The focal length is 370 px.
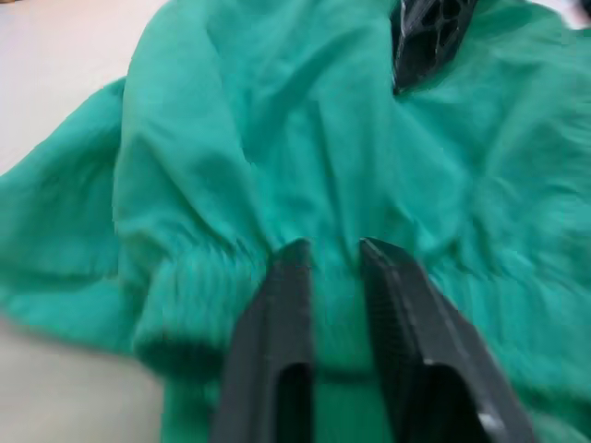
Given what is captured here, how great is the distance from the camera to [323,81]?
0.12 meters

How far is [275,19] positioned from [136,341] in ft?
0.41

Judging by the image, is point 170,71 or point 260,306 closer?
point 260,306

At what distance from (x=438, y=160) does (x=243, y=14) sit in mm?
93

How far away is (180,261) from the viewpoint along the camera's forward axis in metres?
0.09

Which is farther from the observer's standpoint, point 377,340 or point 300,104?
point 300,104

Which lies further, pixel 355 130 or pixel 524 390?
pixel 355 130

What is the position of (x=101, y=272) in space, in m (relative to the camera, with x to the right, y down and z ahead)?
(-0.058, 0.016, 0.108)

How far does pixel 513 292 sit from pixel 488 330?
0.044 ft

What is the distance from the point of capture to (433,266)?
0.10 m

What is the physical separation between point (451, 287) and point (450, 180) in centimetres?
3.5

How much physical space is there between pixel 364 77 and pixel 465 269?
69 millimetres

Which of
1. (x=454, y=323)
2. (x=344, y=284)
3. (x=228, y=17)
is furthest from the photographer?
(x=228, y=17)

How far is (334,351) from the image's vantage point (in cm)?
8.1

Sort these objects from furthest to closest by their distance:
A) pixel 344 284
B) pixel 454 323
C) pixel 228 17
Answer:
pixel 228 17 > pixel 344 284 > pixel 454 323

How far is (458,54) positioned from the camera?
0.15 meters

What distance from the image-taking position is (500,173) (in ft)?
0.36

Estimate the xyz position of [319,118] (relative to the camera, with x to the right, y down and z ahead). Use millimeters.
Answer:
(8, -33, 117)

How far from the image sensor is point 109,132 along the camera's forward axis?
117 millimetres

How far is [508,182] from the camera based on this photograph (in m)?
0.11

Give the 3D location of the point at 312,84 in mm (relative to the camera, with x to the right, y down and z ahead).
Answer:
(6, -47, 125)

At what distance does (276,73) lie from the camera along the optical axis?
0.416 feet

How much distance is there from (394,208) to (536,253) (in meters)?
0.04
